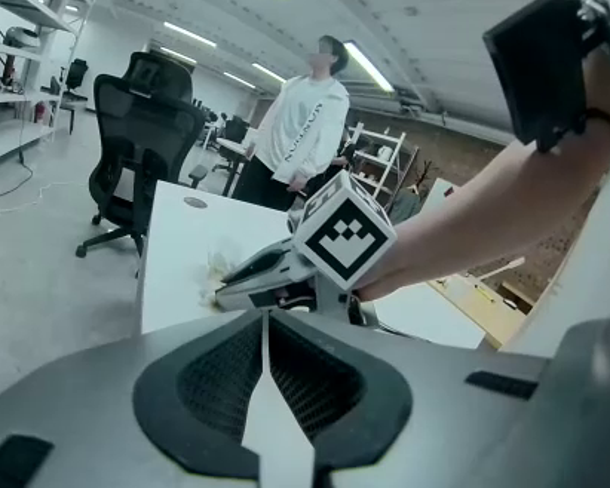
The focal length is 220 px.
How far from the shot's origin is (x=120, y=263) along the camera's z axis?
106.5 centimetres

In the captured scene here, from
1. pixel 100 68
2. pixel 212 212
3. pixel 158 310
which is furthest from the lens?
pixel 100 68

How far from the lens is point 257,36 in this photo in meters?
3.169

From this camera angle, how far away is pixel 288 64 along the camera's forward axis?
13.481 ft

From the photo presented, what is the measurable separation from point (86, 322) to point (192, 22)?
18.780 ft

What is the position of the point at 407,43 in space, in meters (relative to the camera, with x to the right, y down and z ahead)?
(1.471, -2.481, 2.162)

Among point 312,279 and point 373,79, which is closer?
point 312,279

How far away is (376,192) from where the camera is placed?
149.67 inches

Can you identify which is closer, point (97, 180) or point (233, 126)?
point (97, 180)

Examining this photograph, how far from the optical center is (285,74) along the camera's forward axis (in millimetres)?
4482

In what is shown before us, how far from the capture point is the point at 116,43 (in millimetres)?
2691

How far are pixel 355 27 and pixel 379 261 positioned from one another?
355.6cm

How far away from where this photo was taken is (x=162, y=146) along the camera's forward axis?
73.6 cm

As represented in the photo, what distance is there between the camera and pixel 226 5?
85.81 inches

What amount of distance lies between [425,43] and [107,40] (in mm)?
6345

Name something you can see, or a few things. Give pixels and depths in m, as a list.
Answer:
- tissue (221, 267): 0.285 m

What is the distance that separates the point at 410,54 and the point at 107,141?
3.621 m

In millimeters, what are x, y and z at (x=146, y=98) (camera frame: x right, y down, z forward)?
(-571, -525, 579)
